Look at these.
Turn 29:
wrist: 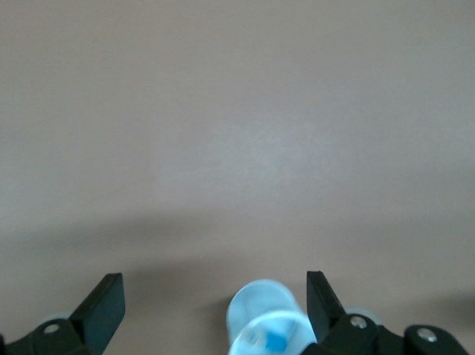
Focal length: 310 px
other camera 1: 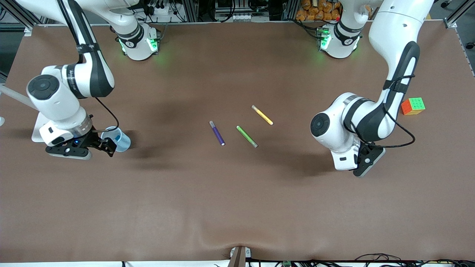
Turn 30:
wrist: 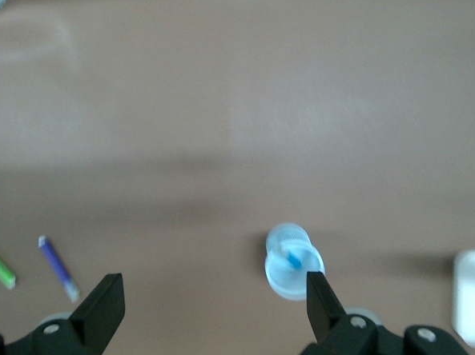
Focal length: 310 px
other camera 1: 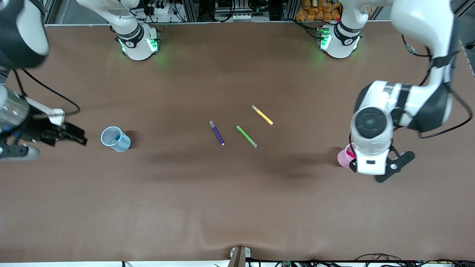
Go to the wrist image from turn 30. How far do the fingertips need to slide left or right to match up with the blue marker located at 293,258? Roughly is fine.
118 mm right
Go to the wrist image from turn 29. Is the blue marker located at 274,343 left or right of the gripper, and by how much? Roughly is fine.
54 mm right
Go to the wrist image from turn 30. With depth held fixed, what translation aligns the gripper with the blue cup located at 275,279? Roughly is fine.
80 mm right, then 168 mm down
